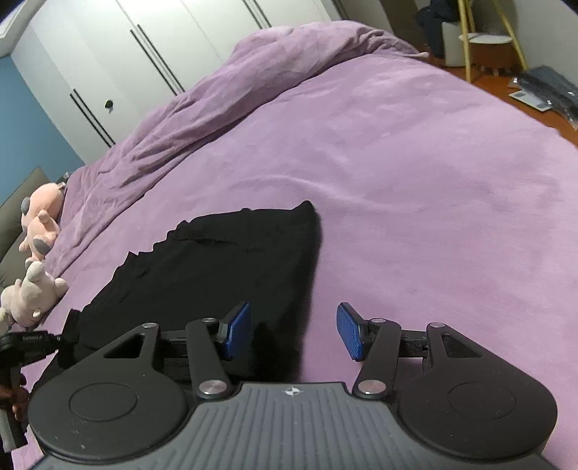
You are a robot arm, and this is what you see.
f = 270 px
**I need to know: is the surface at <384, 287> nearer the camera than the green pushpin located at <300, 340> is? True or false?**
Green pushpin not visible.

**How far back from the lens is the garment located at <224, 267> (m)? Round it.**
0.25 m.

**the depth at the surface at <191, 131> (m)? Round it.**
0.67 m.

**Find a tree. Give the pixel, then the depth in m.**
No tree visible.

